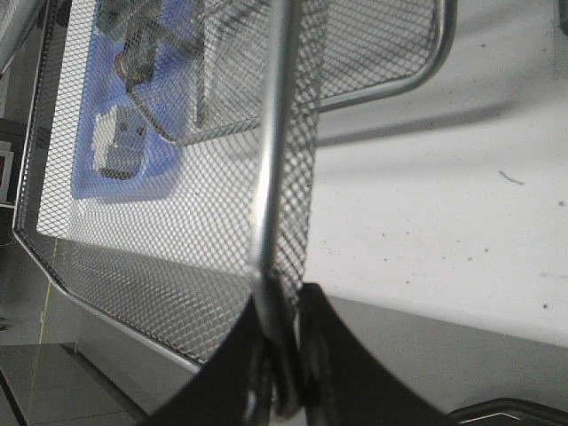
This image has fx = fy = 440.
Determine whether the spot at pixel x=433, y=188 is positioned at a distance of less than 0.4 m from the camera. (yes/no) yes
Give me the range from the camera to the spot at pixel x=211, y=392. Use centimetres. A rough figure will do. 7 cm
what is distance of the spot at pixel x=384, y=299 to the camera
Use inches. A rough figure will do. 8 in
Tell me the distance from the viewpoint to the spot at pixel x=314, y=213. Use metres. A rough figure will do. 0.26 m
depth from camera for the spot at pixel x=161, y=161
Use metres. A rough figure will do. 0.30 m
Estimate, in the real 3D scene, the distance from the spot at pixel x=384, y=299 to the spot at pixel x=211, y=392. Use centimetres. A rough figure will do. 16 cm
